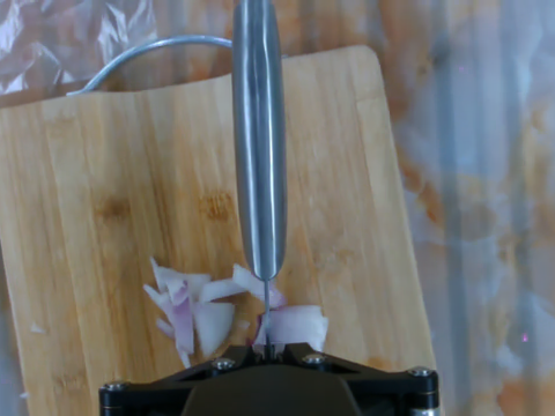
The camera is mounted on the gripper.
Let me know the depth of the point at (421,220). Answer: The point at (421,220) sits about 318 mm away.
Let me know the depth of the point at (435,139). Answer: The point at (435,139) sits about 319 mm away.
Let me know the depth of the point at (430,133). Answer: The point at (430,133) sits about 319 mm away.
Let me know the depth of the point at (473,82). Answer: The point at (473,82) sits about 319 mm away.
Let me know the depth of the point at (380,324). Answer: The point at (380,324) sits about 300 mm away.
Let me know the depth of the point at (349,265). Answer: The point at (349,265) sits about 301 mm away.
